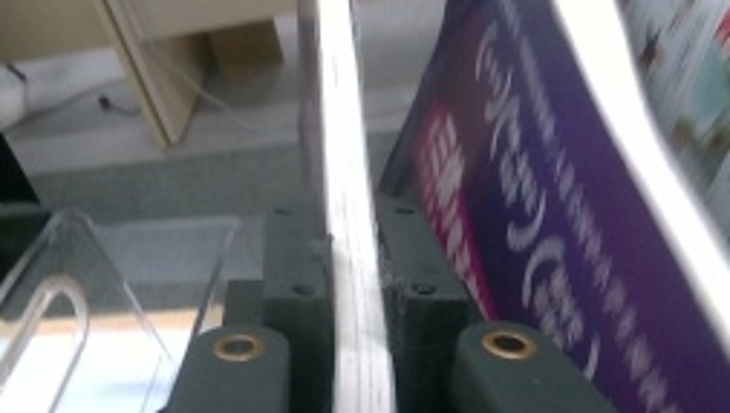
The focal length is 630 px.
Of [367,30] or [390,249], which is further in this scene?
[367,30]

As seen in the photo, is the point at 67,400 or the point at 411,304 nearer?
the point at 411,304

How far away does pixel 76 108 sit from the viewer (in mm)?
1982

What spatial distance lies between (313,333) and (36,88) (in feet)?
7.950

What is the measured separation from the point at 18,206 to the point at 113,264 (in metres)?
1.440

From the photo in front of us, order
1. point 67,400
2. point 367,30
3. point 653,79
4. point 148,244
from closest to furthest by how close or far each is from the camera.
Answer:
point 653,79
point 148,244
point 67,400
point 367,30

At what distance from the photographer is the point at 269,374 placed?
6.4 cm

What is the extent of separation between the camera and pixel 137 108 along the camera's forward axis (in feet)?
6.266

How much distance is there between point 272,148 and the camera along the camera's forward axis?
5.355 ft

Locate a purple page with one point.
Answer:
[552,215]

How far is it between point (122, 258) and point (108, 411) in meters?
0.117

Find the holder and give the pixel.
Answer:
(50,333)

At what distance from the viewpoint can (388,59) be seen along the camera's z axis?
1.882 meters

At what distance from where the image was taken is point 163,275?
31.0 centimetres

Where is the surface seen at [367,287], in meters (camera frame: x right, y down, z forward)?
(0.000, 0.011, 0.088)

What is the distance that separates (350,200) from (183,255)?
22.1 cm

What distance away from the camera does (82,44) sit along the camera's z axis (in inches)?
60.07

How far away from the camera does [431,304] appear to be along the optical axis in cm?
7.9

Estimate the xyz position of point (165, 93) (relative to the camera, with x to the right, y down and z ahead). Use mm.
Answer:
(-547, -309, 1665)
